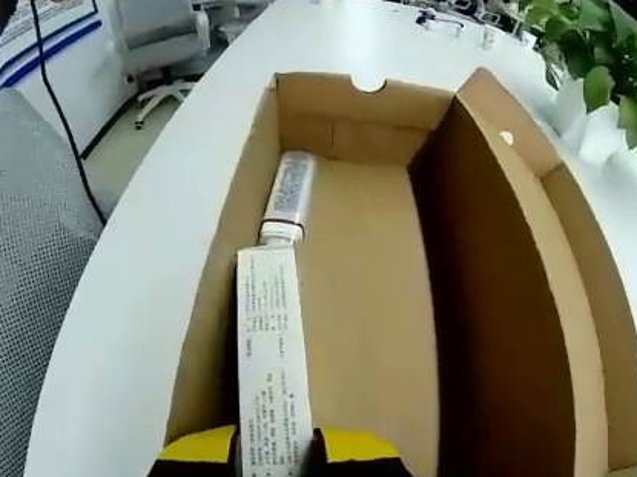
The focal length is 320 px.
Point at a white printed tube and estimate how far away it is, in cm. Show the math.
Pixel: (284, 220)
Opposite edges: (271, 196), (309, 203)
Apparent span = √((309 − 271)² + (203 − 196)²) = 39 px
Actual span ≈ 2.7 cm
Distance = focal length × actual span ÷ apparent span = 320 × 2.7 ÷ 39 = 22.2 cm
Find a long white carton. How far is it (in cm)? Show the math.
Pixel: (273, 404)
Opposite edges: (238, 379), (305, 377)
Apparent span = √((305 − 238)² + (379 − 377)²) = 67 px
Actual span ≈ 2.7 cm
Distance = focal length × actual span ÷ apparent span = 320 × 2.7 ÷ 67 = 12.9 cm
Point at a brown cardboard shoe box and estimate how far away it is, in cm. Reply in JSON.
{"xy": [471, 338], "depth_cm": 17.1}
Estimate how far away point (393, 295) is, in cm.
20.9
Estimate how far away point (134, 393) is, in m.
0.18
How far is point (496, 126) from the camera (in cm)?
21.8
